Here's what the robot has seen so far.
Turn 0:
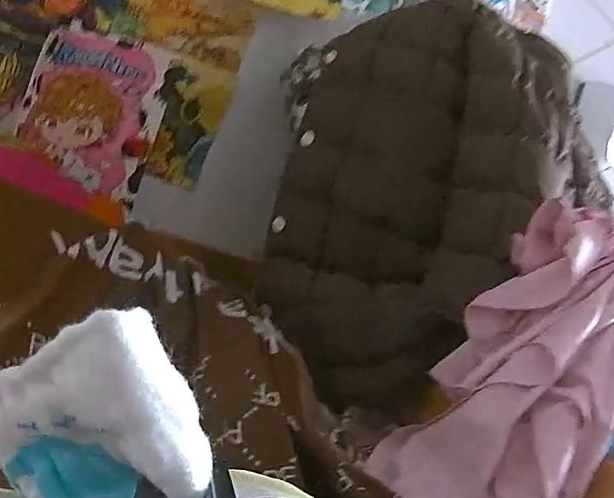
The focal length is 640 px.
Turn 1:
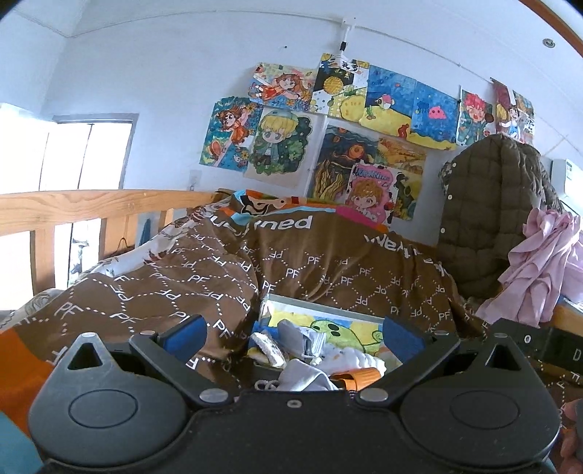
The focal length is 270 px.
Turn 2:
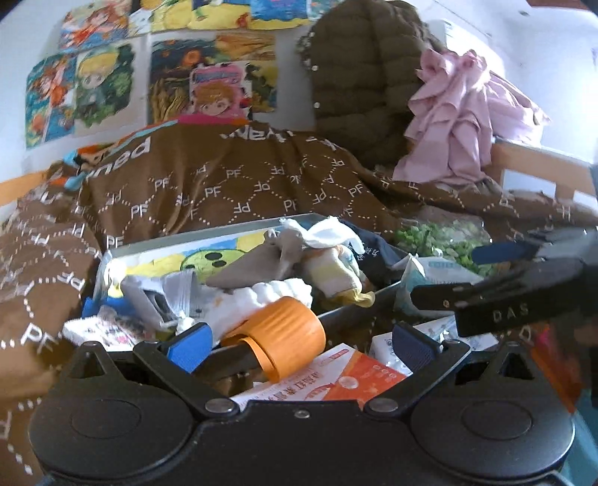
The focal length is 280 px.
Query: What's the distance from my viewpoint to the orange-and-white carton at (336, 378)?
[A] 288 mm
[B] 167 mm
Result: B
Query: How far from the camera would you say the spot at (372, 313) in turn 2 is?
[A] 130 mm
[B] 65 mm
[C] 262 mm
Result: C
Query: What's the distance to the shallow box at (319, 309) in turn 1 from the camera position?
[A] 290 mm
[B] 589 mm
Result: B
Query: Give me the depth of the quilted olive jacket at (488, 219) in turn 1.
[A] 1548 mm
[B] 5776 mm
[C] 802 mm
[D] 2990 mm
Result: C
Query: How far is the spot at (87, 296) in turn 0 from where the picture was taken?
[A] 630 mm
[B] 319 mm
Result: A
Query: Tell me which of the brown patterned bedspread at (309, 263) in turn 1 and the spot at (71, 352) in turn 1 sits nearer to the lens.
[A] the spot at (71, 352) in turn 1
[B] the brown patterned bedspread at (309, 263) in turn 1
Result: A
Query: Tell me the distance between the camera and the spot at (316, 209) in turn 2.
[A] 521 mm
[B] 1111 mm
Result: A
